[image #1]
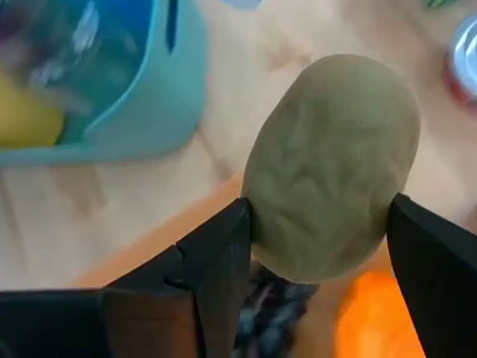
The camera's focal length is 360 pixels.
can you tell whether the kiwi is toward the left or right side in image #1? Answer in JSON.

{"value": "right"}

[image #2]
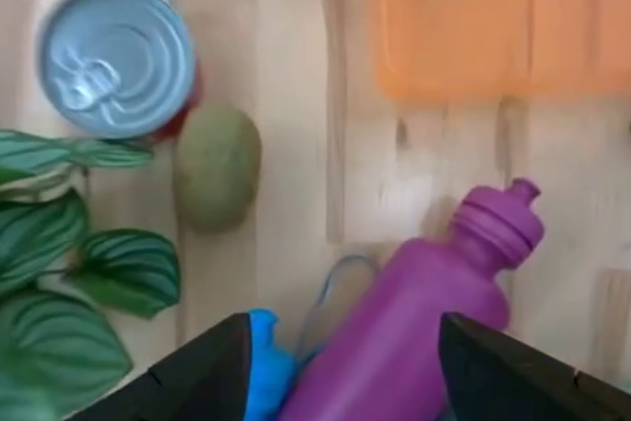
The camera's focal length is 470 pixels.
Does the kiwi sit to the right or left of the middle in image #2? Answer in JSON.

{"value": "left"}

